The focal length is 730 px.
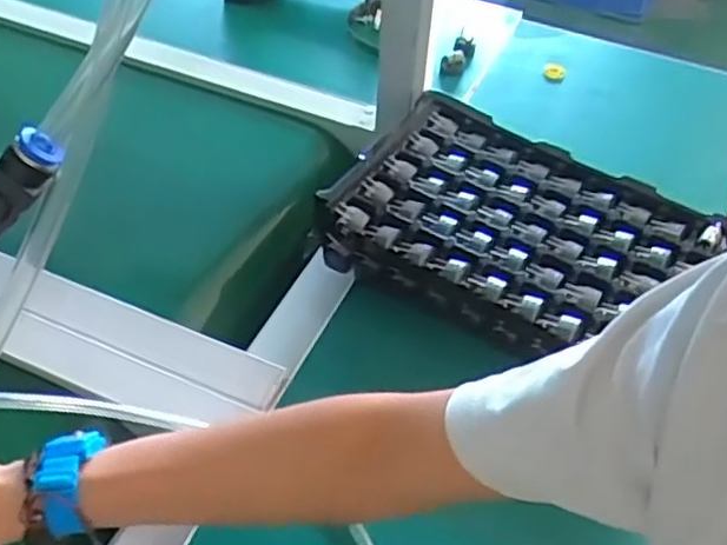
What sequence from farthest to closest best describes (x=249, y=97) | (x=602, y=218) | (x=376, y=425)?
(x=249, y=97), (x=602, y=218), (x=376, y=425)

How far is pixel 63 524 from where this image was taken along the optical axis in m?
0.437

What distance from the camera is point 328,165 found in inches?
33.27

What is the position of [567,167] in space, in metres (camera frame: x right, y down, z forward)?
(0.188, -0.097, 0.666)

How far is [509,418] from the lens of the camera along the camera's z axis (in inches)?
12.92

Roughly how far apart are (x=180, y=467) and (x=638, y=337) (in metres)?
0.255

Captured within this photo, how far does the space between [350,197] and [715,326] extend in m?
0.413

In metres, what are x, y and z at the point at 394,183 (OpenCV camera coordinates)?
(0.027, -0.080, 0.651)

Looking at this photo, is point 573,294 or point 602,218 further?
point 602,218

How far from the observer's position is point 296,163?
859mm

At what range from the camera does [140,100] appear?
87.9 cm

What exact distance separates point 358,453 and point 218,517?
9.7 centimetres

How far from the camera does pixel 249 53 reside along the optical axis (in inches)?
36.60

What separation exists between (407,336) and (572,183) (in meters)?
0.203

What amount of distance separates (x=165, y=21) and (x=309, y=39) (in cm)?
21.0

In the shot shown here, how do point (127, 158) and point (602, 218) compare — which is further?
point (127, 158)

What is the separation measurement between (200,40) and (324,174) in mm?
288

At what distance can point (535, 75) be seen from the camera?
0.873 metres

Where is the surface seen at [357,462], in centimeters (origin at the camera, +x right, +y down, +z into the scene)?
(-0.3, 10.1, 39.5)

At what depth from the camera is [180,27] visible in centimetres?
97.8

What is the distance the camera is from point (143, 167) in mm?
932

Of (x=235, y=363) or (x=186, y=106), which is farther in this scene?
(x=186, y=106)

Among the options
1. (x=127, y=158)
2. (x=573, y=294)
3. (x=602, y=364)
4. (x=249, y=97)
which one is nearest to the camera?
(x=602, y=364)
